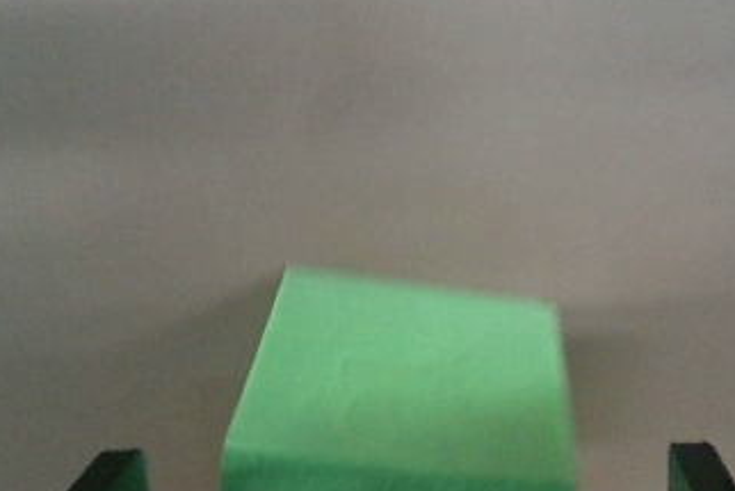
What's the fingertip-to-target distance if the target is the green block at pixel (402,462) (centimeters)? 2.7
